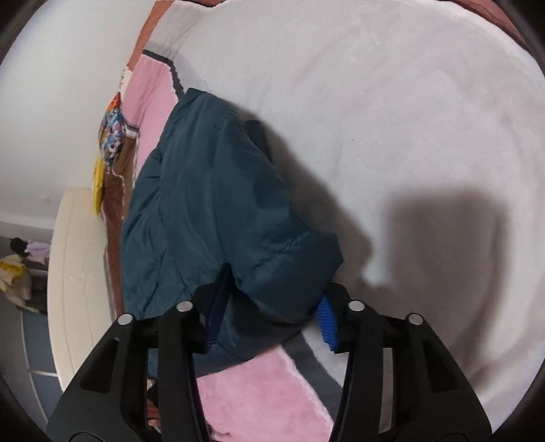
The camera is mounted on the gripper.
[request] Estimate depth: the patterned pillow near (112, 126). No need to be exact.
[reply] It's roughly 33 inches from the lens.
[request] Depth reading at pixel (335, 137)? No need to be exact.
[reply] Pixel (335, 137) sits about 6 inches away.
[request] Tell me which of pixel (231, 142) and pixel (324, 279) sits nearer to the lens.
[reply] Pixel (324, 279), I think.
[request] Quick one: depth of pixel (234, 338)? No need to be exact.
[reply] Its depth is about 5 inches.
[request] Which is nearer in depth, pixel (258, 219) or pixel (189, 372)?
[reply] Pixel (189, 372) sits closer.
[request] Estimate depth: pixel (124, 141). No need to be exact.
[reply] Close to 34 inches.
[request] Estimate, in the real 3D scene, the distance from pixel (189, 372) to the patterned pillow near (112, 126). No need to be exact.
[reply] Just about 51 inches.
